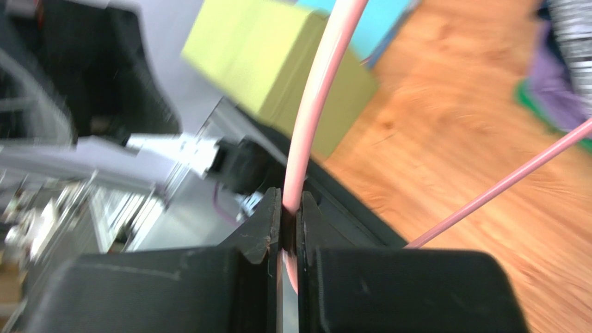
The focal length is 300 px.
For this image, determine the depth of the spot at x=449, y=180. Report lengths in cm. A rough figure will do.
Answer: That's 39 cm.
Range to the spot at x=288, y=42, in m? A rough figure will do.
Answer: It's roughly 0.36 m from the lens.
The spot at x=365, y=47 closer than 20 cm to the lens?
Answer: no
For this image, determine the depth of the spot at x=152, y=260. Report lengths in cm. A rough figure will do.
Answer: Roughly 3 cm.
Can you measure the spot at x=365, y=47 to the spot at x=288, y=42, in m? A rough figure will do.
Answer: Just about 0.21 m.
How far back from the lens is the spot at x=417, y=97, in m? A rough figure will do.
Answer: Roughly 0.46 m from the viewpoint.
